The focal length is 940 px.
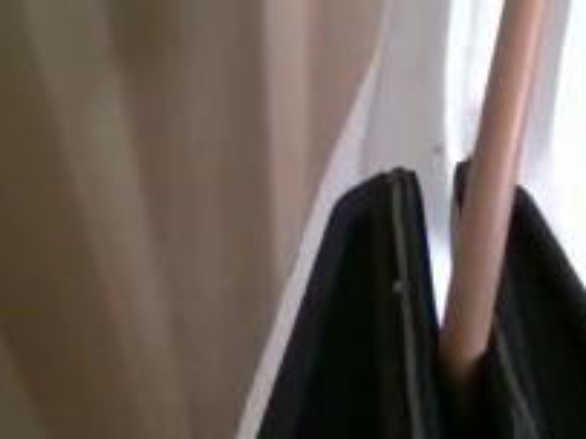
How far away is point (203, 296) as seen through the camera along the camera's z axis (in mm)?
1035

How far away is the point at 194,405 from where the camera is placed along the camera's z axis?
1.16m

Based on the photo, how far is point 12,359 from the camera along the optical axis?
3.084ft

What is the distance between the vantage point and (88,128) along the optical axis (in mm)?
807

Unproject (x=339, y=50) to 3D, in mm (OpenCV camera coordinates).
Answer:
(45, -165, 926)

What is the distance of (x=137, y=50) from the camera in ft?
2.59

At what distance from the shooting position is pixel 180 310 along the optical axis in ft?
3.37

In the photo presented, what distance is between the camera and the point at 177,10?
78.6cm

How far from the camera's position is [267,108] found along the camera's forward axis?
2.936 ft

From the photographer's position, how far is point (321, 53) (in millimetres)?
913

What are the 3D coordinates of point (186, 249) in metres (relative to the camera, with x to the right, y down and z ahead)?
(-0.108, 0.030, 0.975)
